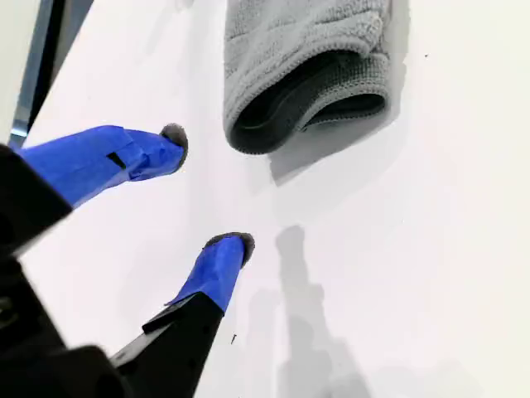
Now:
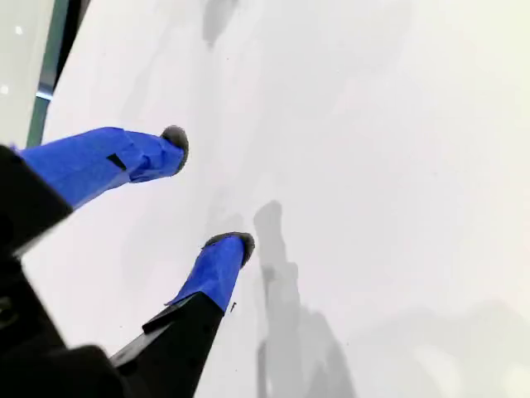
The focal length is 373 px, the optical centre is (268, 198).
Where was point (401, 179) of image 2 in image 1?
[376, 215]
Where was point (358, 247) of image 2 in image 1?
[343, 272]
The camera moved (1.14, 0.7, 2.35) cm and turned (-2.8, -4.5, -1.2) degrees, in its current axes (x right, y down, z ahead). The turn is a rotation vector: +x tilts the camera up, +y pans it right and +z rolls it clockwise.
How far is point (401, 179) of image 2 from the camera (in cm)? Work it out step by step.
Match in image 1: (376, 215)
Lens distortion: small
With the camera's turn undone = (376, 215) rotated by (2.8, 4.5, 1.2) degrees = (408, 200)
Disparity in y = 200 - 179 = 21 px
Pixels from centre = 200 - 198 = 2 px
Depth = (focal length * move down - pixels from centre * move ahead) / disparity = (373 * 0.7 - 2 * 2.35) / 21 = (261.1 - 4.7) / 21 = 256.4 / 21 = 12.2 cm
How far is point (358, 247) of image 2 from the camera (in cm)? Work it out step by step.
Match in image 1: (343, 272)
Lens distortion: small
With the camera's turn undone = (343, 272) rotated by (2.8, 4.5, 1.2) degrees = (372, 256)
Disparity in x = 372 - 358 = 14 px
Pixels from centre = 372 - 268 = 104 px
Depth = (focal length * move right - pixels from centre * move ahead) / disparity = (373 * 1.14 - 104 * 2.35) / 14 = (425.22 - 244.4) / 14 = 180.82 / 14 = 12.9 cm
